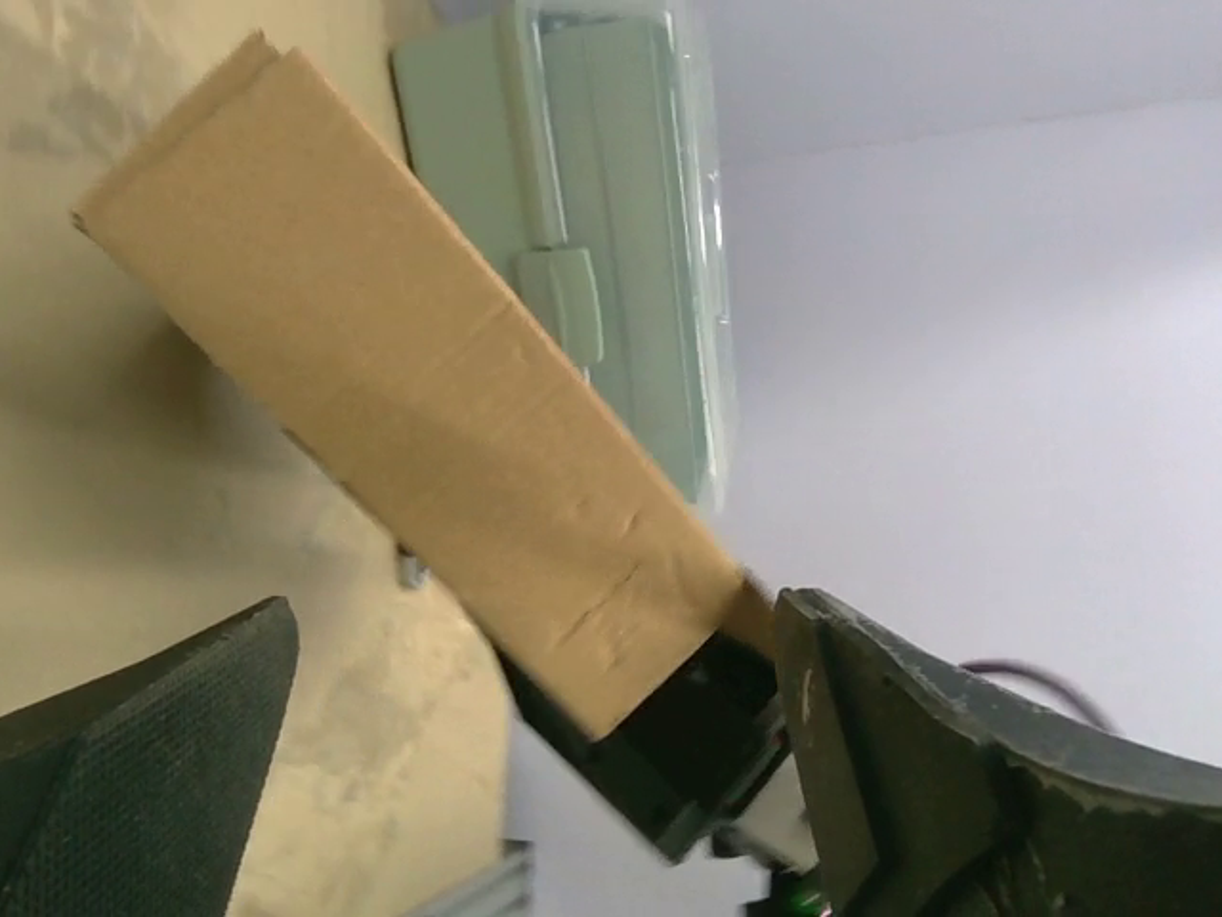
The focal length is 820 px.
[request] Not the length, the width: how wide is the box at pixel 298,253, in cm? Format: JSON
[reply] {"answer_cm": 6.4}
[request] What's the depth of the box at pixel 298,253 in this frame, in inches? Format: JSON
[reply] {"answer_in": 7.7}
